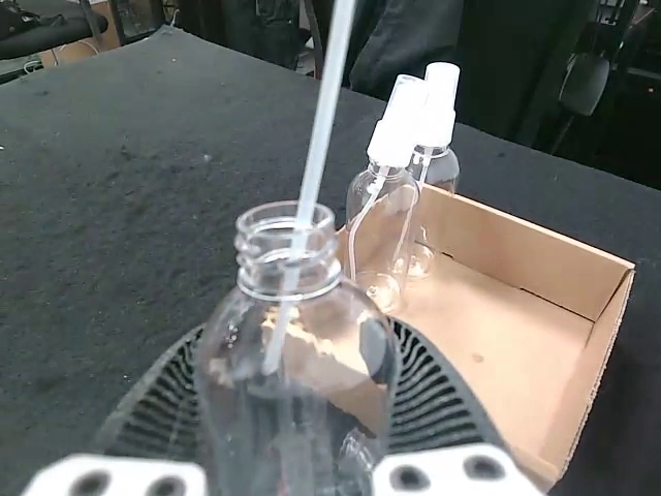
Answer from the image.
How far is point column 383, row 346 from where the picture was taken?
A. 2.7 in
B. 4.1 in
B. 4.1 in
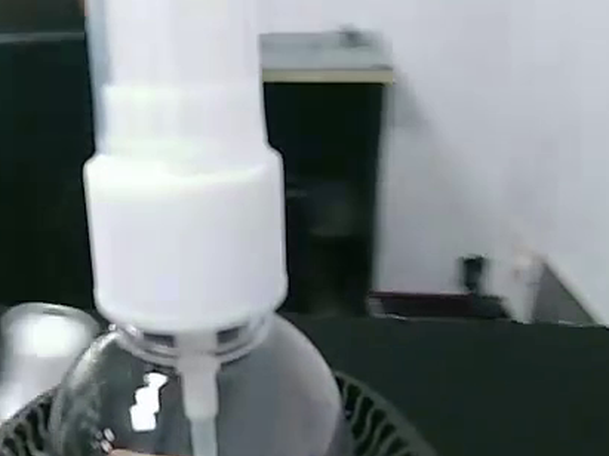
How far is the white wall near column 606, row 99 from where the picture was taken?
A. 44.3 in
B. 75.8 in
A. 44.3 in
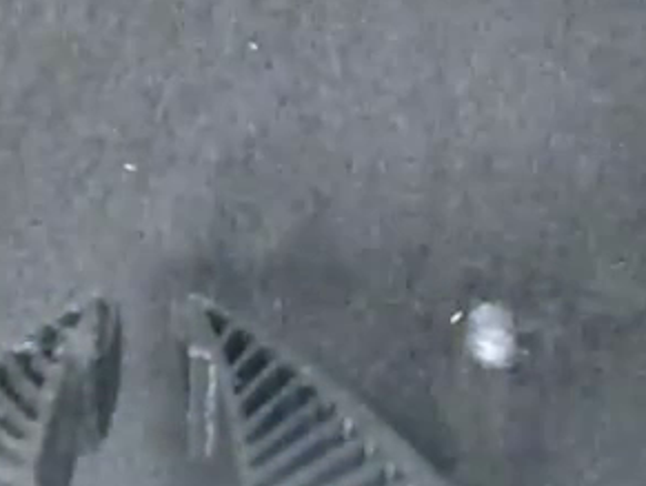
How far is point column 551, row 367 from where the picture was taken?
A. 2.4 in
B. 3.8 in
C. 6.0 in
C. 6.0 in
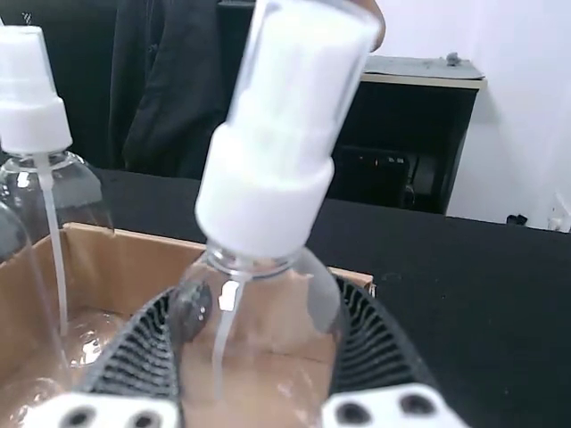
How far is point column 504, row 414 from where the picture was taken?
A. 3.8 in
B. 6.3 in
B. 6.3 in
